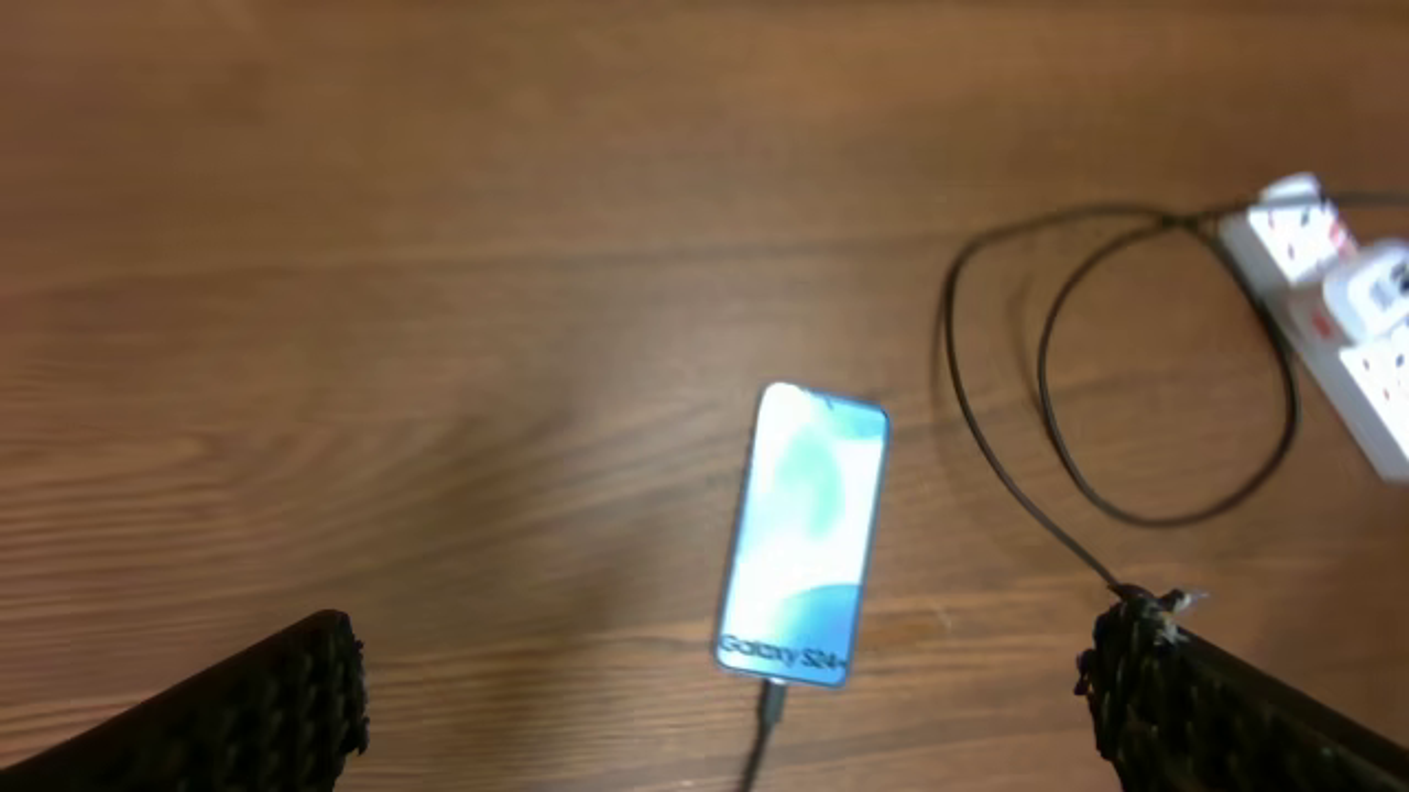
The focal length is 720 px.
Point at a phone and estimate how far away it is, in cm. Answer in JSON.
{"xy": [789, 608], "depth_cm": 39.2}
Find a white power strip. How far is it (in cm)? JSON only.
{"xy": [1289, 243], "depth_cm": 45.1}
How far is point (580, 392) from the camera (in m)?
0.397
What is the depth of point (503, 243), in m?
0.401
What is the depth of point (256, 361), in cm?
37.3
